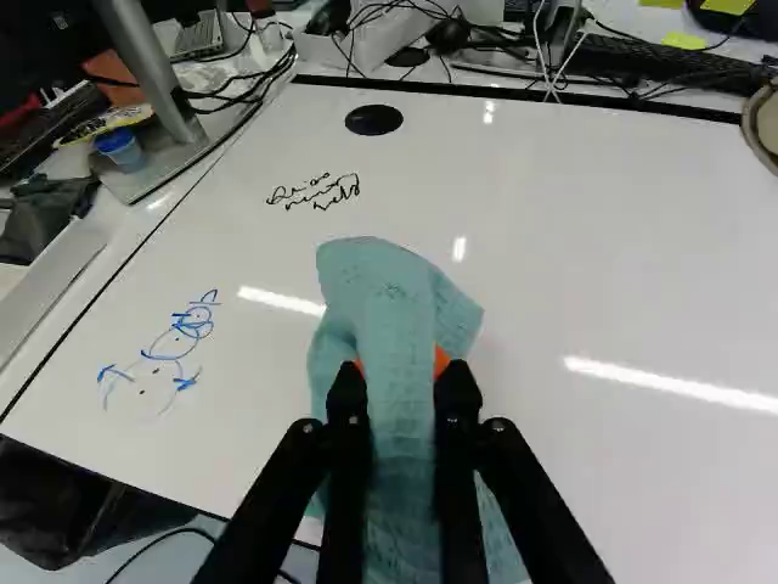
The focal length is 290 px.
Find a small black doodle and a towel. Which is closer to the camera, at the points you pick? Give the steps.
Small black doodle: at (322, 185), depth: about 36.8 cm
Towel: at (393, 304), depth: about 13.6 cm
Compare the depths: 13.6 < 36.8
Closer to the camera: towel
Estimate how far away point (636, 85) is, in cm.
46.3
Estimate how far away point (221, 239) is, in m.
0.321
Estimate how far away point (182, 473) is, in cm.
19.6
